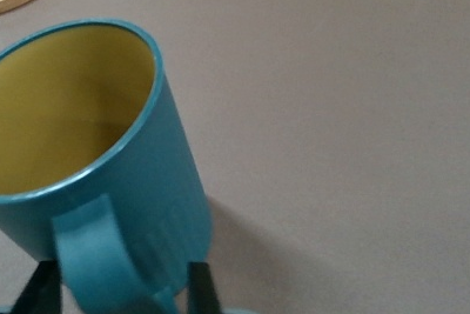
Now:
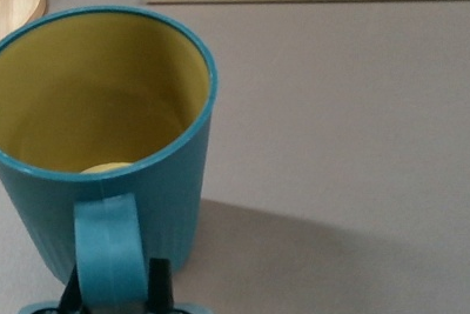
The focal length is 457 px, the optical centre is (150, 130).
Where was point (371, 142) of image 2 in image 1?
[405, 126]
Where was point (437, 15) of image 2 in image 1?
out of view
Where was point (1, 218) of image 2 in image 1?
hidden
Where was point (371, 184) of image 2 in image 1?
[402, 166]
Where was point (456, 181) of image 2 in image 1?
out of view
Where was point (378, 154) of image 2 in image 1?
[412, 138]
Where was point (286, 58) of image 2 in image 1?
[322, 34]
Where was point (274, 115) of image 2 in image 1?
[305, 89]
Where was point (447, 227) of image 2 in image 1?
out of view
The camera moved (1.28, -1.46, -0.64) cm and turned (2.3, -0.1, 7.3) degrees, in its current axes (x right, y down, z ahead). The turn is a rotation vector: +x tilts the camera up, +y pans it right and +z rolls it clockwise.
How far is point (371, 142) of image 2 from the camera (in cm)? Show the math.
Same point in image 1: (405, 126)
Lens distortion: small
Without the rotation = (405, 126) rotated by (-2.3, 0.1, -7.3) degrees = (404, 112)
Shift in x = 404 − 371 = 33 px
Pixels from centre = 404 − 150 = 254 px
Depth = (focal length × move right − pixels from centre × move ahead) / shift = (457 × 1.28 − 254 × (-0.64)) / 33 = (584.96 − (-162.56)) / 33 = 747.52 / 33 = 22.7 cm
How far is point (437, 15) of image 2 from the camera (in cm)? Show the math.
Same point in image 1: out of view, so can't triangulate
Depth by eye ≈ 25.6 cm
